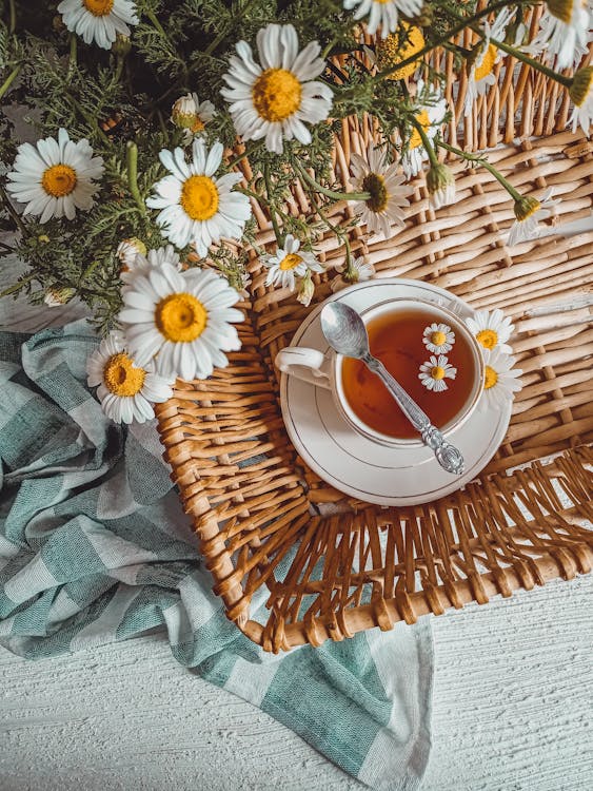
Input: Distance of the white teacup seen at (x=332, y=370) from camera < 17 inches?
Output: no
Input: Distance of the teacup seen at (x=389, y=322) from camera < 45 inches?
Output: yes
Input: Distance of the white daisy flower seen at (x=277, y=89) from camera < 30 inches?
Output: yes
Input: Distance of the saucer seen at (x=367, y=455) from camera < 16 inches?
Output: no
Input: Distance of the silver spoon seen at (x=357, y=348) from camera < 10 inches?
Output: no
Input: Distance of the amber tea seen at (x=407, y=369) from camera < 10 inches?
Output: no
